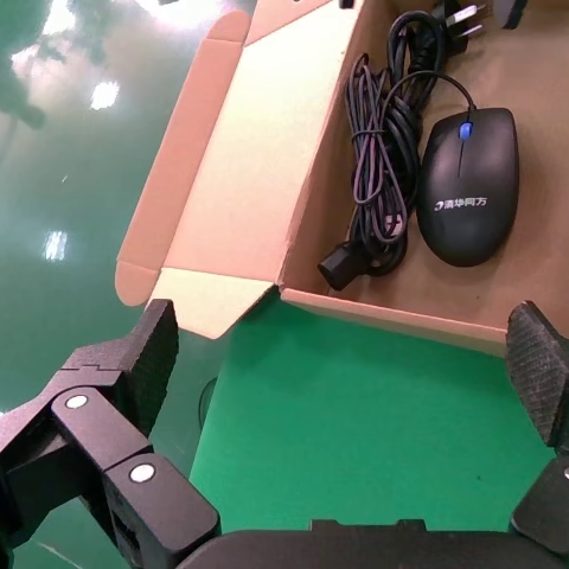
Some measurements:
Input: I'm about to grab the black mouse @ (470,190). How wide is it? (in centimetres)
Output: Roughly 5.8 cm
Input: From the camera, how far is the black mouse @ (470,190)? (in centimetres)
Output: Roughly 29.6 cm
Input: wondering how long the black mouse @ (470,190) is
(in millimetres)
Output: Roughly 93 mm
